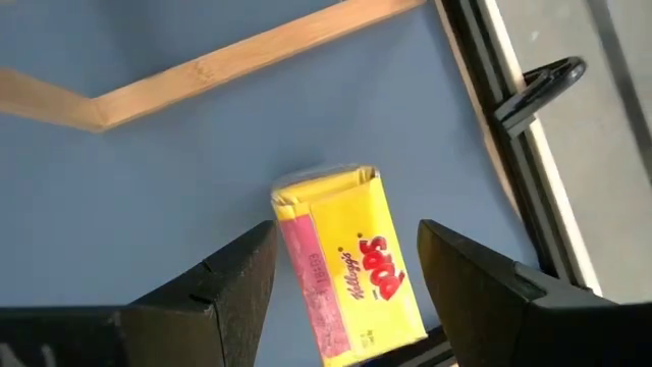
Q1. Depth estimate for the yellow box at [348, 267], please. Give it in cm.
A1. The yellow box at [348, 267] sits about 13.2 cm away.

Q2. What's the camera's distance to pixel [402, 194]? Give it in cm.
A2. Looks like 26.7 cm.

Q3. please estimate depth for pixel [301, 348]
Give it in cm.
A3. Around 25.9 cm.

Q4. Depth to pixel [576, 114], please. Give it in cm.
A4. Around 129.9 cm.

Q5. Estimate how far from the lens pixel [212, 161] is. Give it in cm.
A5. Approximately 24.3 cm.

Q6. How far from the camera would you say pixel [39, 230] is? Give it in cm.
A6. That's 22.7 cm.

